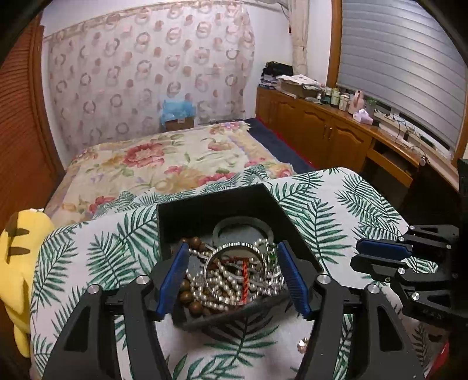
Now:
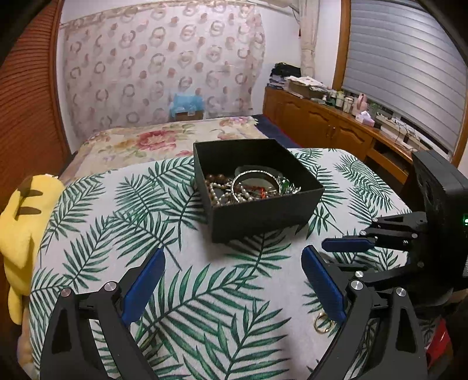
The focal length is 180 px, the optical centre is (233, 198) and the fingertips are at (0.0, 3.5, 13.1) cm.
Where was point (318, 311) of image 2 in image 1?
out of view
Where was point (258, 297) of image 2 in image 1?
out of view
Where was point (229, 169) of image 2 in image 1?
[210, 219]
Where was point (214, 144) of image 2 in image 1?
[188, 201]
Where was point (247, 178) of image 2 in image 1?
[226, 251]
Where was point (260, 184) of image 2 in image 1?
[242, 255]
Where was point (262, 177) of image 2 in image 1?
[244, 249]
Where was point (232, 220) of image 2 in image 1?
[206, 322]
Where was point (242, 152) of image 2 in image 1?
[224, 202]
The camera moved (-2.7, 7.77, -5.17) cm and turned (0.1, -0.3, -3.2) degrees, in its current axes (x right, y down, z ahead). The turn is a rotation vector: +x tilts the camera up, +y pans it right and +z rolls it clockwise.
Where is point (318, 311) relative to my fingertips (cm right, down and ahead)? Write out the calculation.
Match in image 1: out of view, so can't triangulate
Depth by eye ≈ 13.3 cm
Right of the camera ≈ 8.1 cm
Down from the camera ≈ 10.7 cm
Offset = (right, down, depth) − fingertips = (8.1, 10.7, 13.3) − (0.0, 3.5, 13.1) = (8.1, 7.2, 0.2) cm
Between the fingers? no
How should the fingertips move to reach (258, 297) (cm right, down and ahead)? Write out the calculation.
Match in image 1: out of view, so can't triangulate
Depth by eye ≈ 14.6 cm
Right of the camera ≈ 2.2 cm
Down from the camera ≈ 9.0 cm
Offset = (right, down, depth) − fingertips = (2.2, 9.0, 14.6) − (0.0, 3.5, 13.1) = (2.2, 5.5, 1.5) cm
Between the fingers? no
